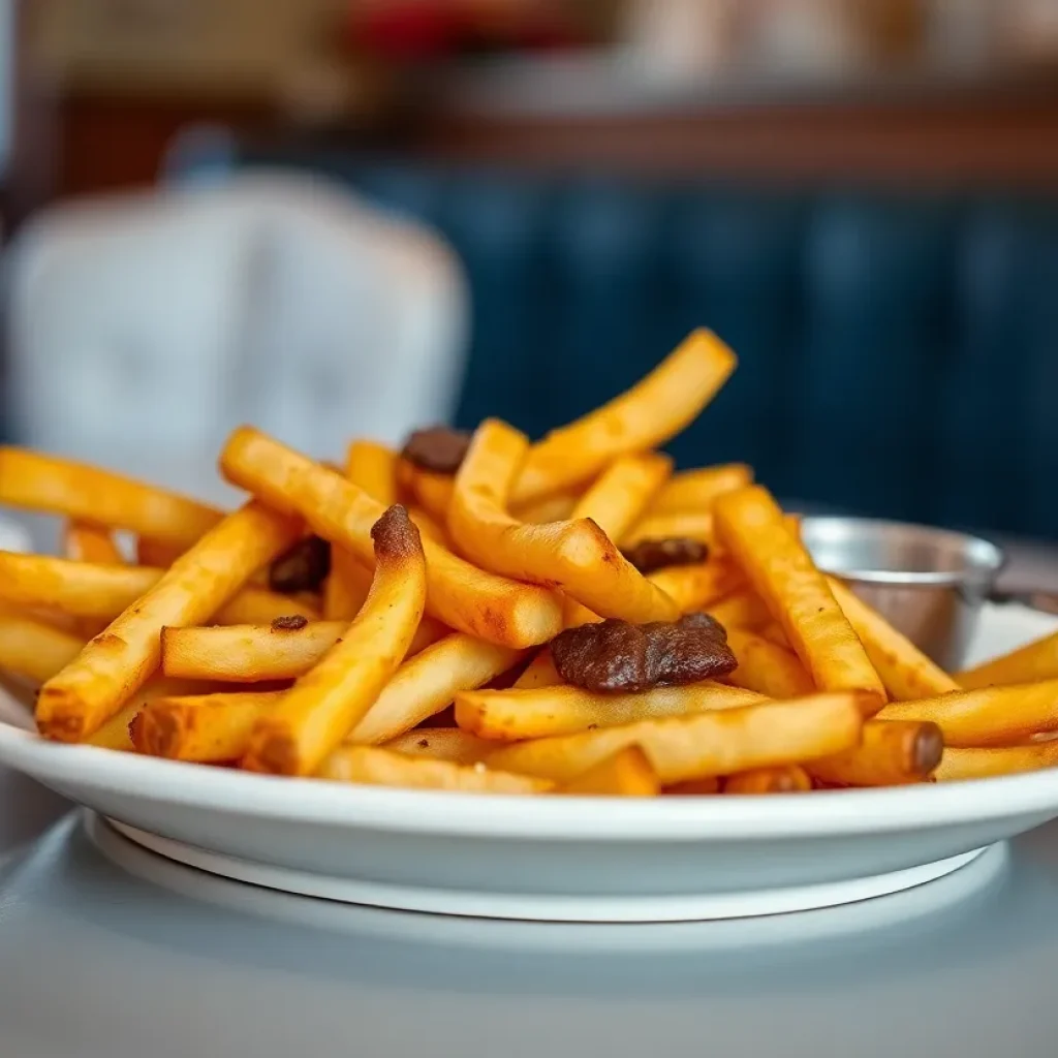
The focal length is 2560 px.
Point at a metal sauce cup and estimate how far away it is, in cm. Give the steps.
Location: (911, 577)
Opposite edges: (803, 522), (978, 611)
Apparent size = √((978 - 803)² + (611 - 522)²) = 196 px
Physical size ≈ 5.7 cm
Distance from the camera = focal length · physical size / apparent size = 2560 · 5.7 / 196 = 74.4 cm
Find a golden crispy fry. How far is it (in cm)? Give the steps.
Location: (704, 740)
Opposite edges: (488, 761), (860, 723)
Apparent size = √((860 - 488)² + (761 - 723)²) = 374 px
Physical size ≈ 7.7 cm
Distance from the camera = focal length · physical size / apparent size = 2560 · 7.7 / 374 = 52.7 cm
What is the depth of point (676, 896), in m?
0.542
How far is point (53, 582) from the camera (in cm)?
60.1
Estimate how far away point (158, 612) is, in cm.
57.3
